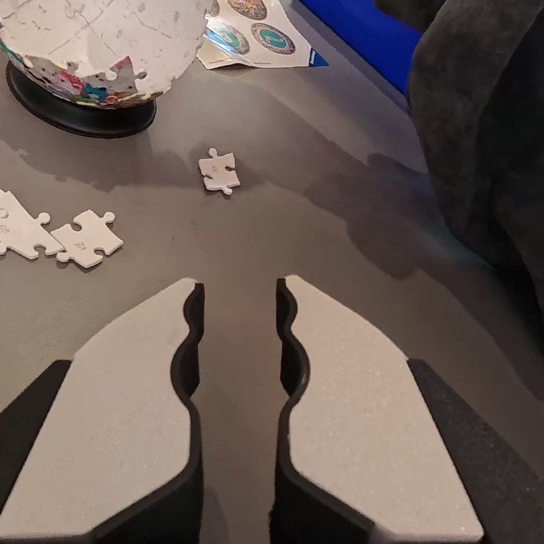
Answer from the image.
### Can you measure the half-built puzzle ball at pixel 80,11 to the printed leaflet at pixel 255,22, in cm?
approx 20.4 cm

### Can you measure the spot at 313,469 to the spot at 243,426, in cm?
approx 14.8 cm

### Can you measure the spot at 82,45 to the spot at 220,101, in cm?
approx 10.2 cm

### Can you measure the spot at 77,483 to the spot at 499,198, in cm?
approx 32.7 cm

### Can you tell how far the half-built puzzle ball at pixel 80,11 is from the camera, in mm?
Roughly 298 mm.

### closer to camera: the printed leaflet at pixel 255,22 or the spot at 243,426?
It looks like the spot at 243,426 is nearer.

